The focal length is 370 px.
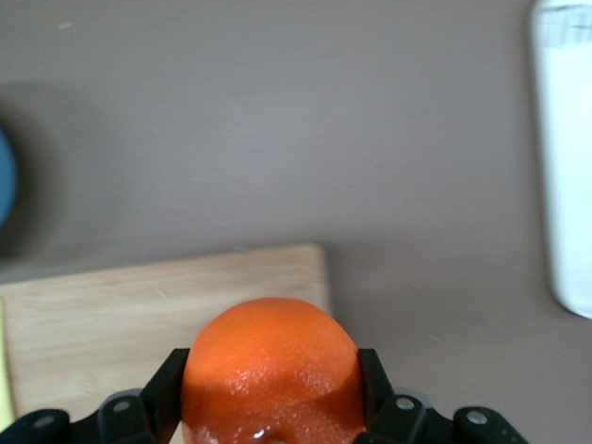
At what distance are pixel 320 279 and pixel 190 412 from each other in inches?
6.01

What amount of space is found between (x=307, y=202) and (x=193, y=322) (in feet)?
0.40

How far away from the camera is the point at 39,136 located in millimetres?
260

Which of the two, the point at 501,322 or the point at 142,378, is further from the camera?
the point at 501,322

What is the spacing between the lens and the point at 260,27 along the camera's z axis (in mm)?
266

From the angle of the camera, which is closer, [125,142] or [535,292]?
[125,142]

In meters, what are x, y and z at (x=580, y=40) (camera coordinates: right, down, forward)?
(0.221, -0.141, 0.282)

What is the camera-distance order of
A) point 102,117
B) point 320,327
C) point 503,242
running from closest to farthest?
point 320,327 < point 102,117 < point 503,242

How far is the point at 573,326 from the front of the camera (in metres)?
0.30

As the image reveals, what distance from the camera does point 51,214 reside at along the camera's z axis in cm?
26.5

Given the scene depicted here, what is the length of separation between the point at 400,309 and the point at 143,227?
207mm

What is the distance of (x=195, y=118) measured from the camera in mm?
268

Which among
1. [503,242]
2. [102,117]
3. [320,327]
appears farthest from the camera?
[503,242]

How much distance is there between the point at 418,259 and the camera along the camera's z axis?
0.943 ft

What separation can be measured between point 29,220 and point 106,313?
8.9cm

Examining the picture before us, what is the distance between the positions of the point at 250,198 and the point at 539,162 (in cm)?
23.1

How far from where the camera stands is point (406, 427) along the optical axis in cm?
9.8

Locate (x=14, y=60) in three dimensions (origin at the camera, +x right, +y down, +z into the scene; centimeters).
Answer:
(-19.7, -11.3, 25.6)

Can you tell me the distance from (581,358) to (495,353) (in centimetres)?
7.6

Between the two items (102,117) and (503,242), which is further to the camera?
(503,242)

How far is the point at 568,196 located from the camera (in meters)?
0.29

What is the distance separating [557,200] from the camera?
0.29 m

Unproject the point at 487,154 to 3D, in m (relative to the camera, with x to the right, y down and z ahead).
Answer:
(0.151, -0.053, 0.285)
